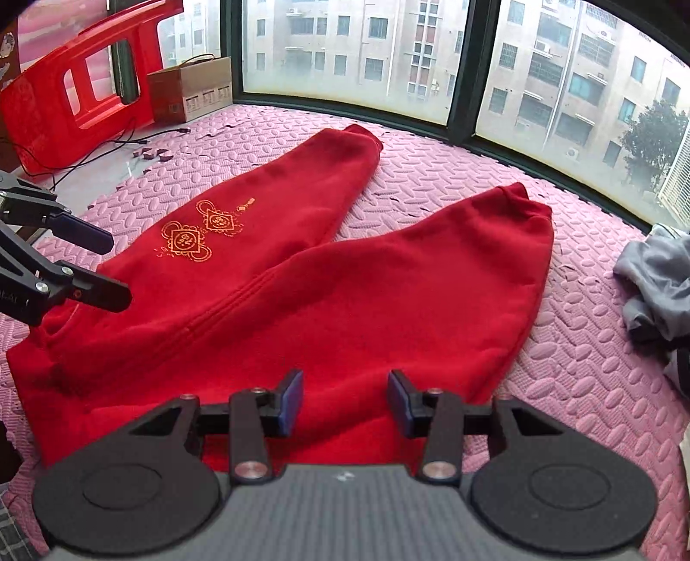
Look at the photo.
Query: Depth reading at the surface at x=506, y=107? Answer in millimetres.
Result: 480
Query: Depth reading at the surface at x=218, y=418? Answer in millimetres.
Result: 89
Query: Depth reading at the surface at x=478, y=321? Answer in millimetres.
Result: 221
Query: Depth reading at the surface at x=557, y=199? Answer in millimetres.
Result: 431
